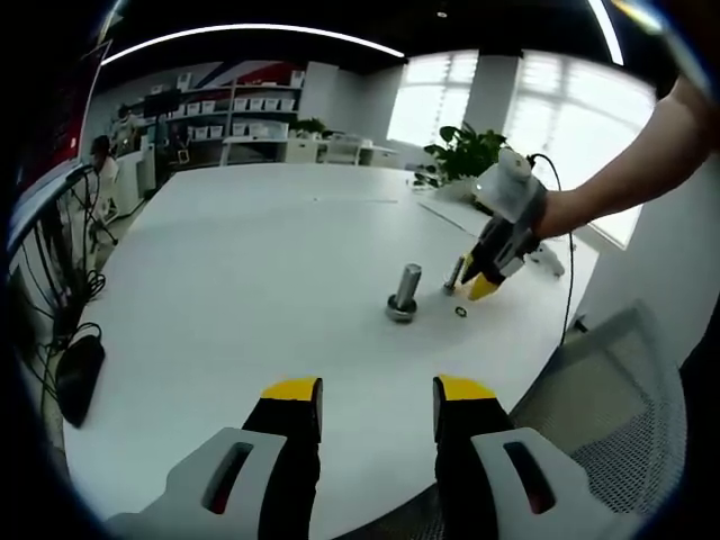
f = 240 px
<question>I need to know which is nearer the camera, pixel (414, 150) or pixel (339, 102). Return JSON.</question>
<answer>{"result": "pixel (414, 150)"}</answer>
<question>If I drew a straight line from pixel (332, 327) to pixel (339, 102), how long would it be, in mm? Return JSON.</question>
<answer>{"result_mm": 5917}</answer>
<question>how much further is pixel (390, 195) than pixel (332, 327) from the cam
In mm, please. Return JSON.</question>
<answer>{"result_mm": 513}</answer>
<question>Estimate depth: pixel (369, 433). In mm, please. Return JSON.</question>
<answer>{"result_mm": 158}</answer>
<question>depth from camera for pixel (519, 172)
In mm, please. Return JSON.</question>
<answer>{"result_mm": 193}</answer>
